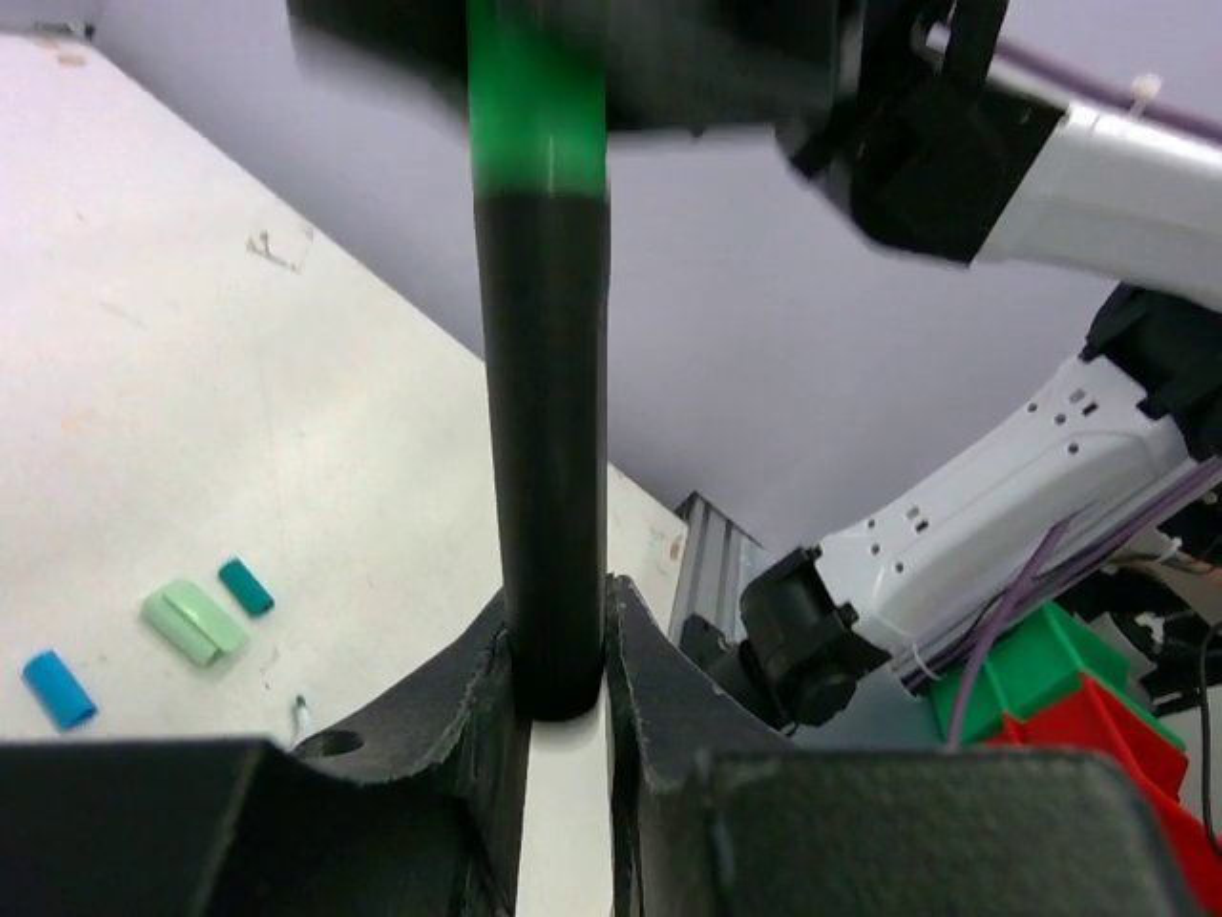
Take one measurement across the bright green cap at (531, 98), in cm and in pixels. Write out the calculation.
Real span ≈ 1.6 cm
Edge pixels: (468, 98), (604, 98)
Span in the image = 604 - 468 = 136 px
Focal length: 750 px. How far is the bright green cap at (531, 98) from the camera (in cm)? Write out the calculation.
Depth = focal length * real span / span in the image = 750 * 1.6 / 136 = 8.8 cm
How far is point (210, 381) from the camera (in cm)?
46.4
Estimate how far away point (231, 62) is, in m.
0.689
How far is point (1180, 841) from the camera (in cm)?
56.4
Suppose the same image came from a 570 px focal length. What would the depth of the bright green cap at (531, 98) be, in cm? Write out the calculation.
Depth = focal length * real span / span in the image = 570 * 1.6 / 136 = 6.7 cm
